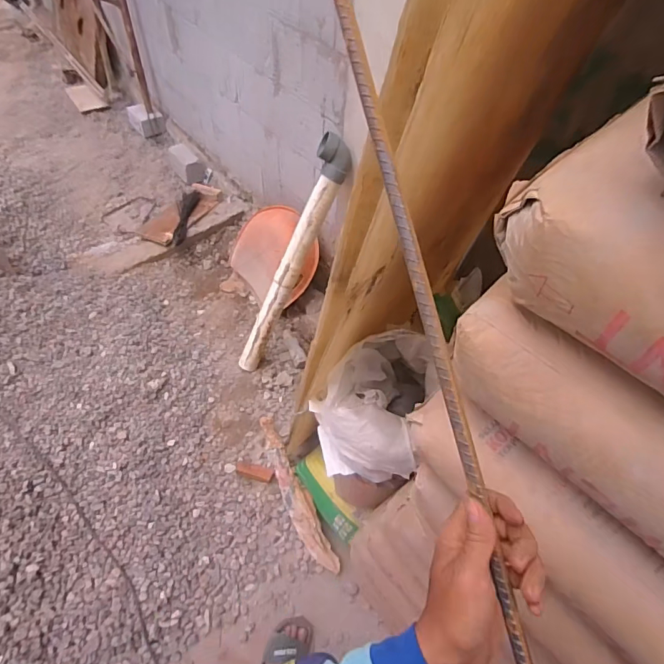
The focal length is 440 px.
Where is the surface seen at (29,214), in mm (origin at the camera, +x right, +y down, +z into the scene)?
(-1643, -627, 2406)

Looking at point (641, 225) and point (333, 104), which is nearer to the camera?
point (641, 225)

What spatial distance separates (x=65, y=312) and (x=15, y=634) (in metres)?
1.140

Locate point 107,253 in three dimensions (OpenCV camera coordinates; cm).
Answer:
(-117.5, -39.8, 231.1)

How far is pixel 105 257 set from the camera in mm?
2290

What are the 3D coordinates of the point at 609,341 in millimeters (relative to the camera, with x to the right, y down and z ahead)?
(196, 8, 322)

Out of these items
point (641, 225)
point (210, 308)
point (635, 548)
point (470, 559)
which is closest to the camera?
point (641, 225)

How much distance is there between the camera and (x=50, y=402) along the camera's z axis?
57.80 inches

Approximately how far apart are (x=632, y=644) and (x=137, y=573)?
1247 millimetres

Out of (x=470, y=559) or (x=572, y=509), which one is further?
(x=572, y=509)

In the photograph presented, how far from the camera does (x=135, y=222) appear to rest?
2.443 m

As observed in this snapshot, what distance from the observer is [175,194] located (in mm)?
2561

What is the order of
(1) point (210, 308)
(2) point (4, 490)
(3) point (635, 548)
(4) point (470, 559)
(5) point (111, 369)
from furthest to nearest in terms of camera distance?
(1) point (210, 308) → (5) point (111, 369) → (2) point (4, 490) → (3) point (635, 548) → (4) point (470, 559)

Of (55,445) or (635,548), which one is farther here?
(55,445)

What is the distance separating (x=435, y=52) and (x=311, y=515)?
1.336 m

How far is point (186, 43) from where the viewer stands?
7.246 feet

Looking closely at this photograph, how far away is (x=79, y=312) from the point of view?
1.792 meters

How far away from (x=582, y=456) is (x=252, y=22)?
71.61 inches

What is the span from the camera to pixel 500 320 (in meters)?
0.419

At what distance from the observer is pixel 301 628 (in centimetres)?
122.1

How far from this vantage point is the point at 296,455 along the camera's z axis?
1.552m

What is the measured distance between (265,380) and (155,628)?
0.912 m

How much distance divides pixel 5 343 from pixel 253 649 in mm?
1332
